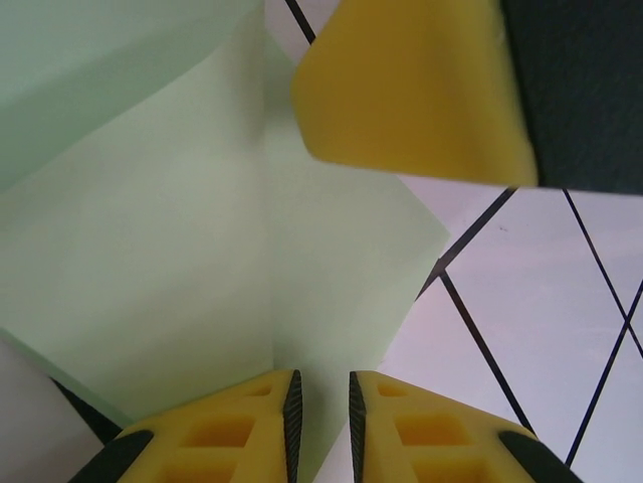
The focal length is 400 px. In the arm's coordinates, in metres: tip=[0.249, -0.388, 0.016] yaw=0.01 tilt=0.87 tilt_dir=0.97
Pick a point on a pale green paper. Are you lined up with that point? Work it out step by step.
Pale green paper: at (356, 246)
Going straight down, the gripper lands at: (305, 384)
Gap right in the picture ≈ 0.016 m
Gap up in the picture ≈ 0.038 m
Picture right, in the arm's axes = (cos(yaw), sin(yaw)) = (cos(0.01), sin(0.01)) = (1.000, 0.010)
Picture up, in the arm's axes = (-sin(yaw), cos(yaw)) = (-0.010, 1.000)
Move = gap right * picture right + gap up * picture up = 0.016 * (1.000, 0.010) + 0.038 * (-0.010, 1.000) = (0.016, 0.038) m
New position = tip + move = (0.249, -0.388) + (0.016, 0.038) = (0.265, -0.350) m
Length of the move = sqrt(0.016^2 + 0.038^2) = 0.041 m
Lined up (within 0.02 m)? 0.041 >= 0.02, so no
